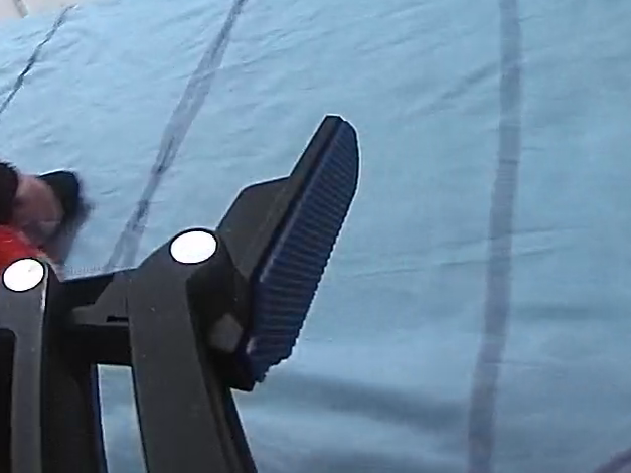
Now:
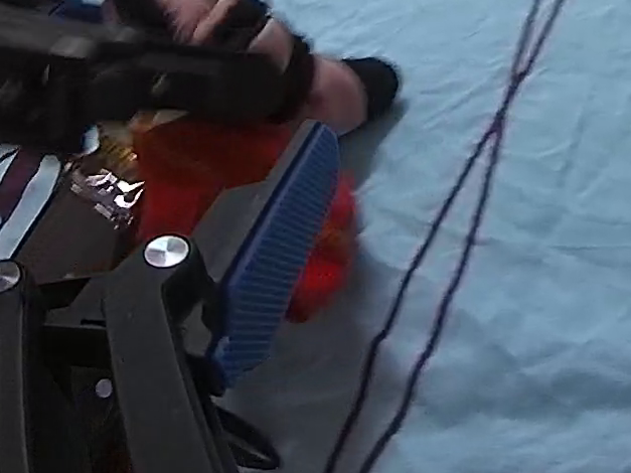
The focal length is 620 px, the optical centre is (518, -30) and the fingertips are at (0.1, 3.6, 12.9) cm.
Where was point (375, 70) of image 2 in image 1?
[64, 181]
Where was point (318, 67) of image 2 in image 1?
[21, 183]
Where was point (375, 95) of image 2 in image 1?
[66, 198]
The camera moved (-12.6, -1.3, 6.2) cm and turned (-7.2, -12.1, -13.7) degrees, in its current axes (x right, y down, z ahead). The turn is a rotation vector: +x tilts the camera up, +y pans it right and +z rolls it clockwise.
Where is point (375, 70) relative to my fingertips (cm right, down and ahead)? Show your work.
In image 1: (64, 181)
Lens distortion: too large to triangulate
Estimated depth ≈ 21.2 cm
Right of the camera = (x - centre x) × depth / focal length = (375 - 518) × 21.2 / 620 = -4.9 cm
Down from the camera = (y - centre y) × depth / focal length = (70 - (-30)) × 21.2 / 620 = 3.4 cm
From the fingertips = (right, down, depth) - fingertips = (-4.9, 3.4, 21.2) - (0.1, 3.6, 12.9) = (-5.0, -0.2, 8.3) cm
Between the fingers? no
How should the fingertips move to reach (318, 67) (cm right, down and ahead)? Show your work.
In image 1: (21, 183)
Lens distortion: too large to triangulate
Estimated depth ≈ 18.7 cm
Right of the camera ≈ -6.3 cm
Down from the camera ≈ 3.1 cm
From the fingertips = (right, down, depth) - fingertips = (-6.3, 3.1, 18.7) - (0.1, 3.6, 12.9) = (-6.4, -0.5, 5.8) cm
Between the fingers? no
